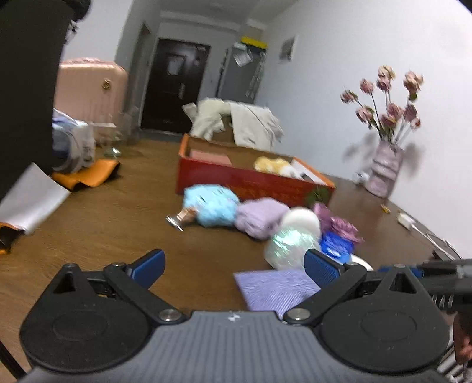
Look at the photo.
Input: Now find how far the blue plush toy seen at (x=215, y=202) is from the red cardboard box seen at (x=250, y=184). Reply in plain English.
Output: The vector from the red cardboard box seen at (x=250, y=184) to the blue plush toy seen at (x=215, y=202) has a length of 10.1 cm.
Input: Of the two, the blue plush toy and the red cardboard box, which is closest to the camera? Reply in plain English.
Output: Between the blue plush toy and the red cardboard box, the one more in the foreground is the blue plush toy.
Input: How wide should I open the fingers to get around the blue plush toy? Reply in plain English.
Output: For the blue plush toy, the width is 8.0 cm.
